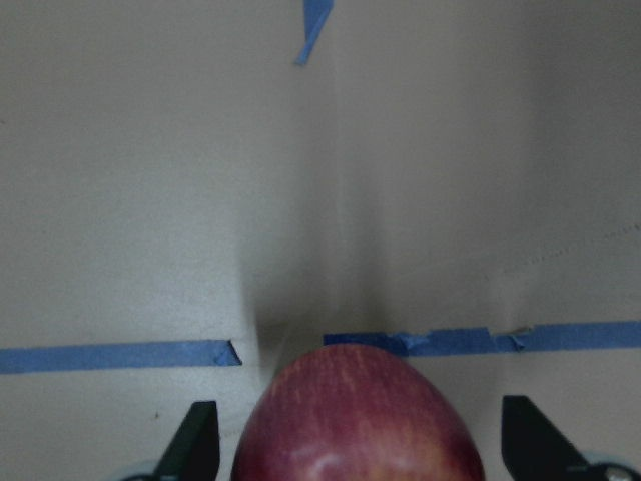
Prompt: Please estimate how far the surface at column 274, row 192 lies from the surface at column 580, row 284. Use centimetres.
Response: approximately 11.1 centimetres

Prompt: In this picture, how far from the camera is the surface at column 580, row 284? Use centimetres.
Response: approximately 16.1 centimetres

Prompt: Pick the nearer of the surface at column 513, row 133 and the surface at column 65, row 456.
Response: the surface at column 513, row 133

